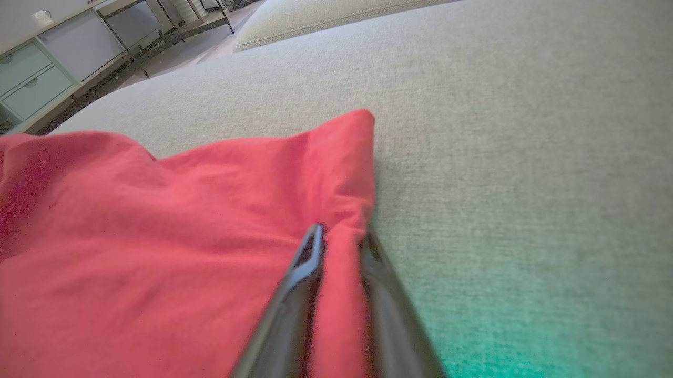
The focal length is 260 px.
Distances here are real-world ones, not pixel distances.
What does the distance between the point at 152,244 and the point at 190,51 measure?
2.471m

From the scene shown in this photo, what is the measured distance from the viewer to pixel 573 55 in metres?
0.134

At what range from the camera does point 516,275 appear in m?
0.082

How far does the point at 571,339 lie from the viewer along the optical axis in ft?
0.230

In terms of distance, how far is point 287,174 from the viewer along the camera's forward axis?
0.112 meters

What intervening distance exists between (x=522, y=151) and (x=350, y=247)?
85 millimetres

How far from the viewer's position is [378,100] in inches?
5.98

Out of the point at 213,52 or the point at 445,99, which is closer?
the point at 445,99

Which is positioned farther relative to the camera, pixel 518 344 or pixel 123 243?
pixel 123 243

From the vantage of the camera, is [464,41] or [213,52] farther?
[213,52]

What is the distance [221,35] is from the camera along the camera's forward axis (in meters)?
2.015

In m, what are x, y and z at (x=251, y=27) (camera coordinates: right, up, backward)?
(-0.177, 0.379, -0.526)

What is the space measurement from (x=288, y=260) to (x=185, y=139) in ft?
0.510

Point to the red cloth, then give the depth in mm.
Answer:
[339, 258], 78 mm

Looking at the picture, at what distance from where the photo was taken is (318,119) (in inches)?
6.20

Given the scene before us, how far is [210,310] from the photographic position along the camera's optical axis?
0.274ft

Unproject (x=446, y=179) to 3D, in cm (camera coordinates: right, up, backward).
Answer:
(4.6, 1.3, -10.8)

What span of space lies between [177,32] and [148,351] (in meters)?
3.150
